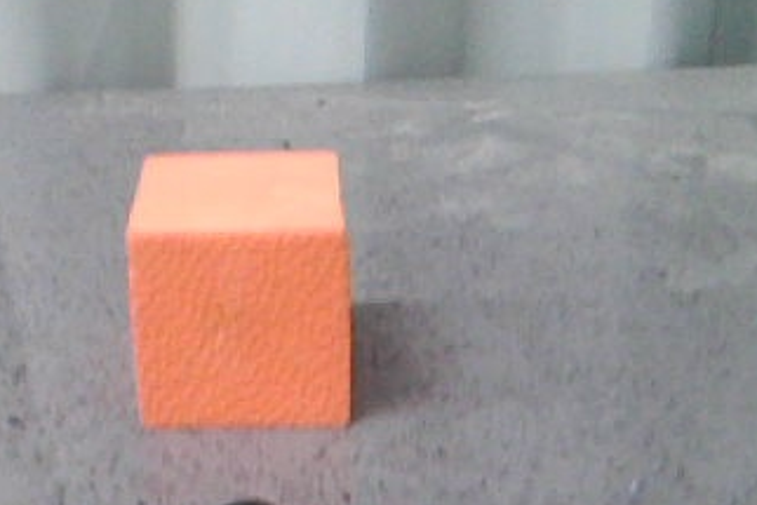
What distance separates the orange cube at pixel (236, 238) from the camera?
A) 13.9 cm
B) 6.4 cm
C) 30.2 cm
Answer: C
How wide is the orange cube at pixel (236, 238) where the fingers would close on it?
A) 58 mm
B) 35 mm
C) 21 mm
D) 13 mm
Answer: A
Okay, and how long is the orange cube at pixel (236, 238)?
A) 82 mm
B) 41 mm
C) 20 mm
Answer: A
